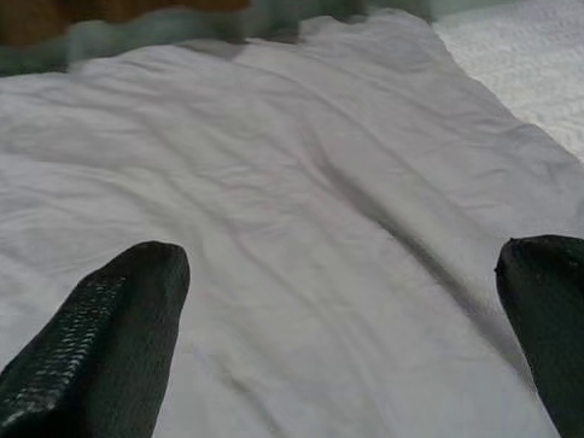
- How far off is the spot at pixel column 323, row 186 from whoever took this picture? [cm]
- Looks like 58.9 centimeters.
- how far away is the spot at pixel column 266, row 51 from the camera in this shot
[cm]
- The camera is 92.6 centimeters from the spot at pixel column 266, row 51.
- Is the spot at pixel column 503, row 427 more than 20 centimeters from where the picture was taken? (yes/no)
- yes
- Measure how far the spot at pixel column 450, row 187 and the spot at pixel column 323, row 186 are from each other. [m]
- My estimate is 0.147 meters.
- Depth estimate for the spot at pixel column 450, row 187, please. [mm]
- About 540 millimeters from the camera.
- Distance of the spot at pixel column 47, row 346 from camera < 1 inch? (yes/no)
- no
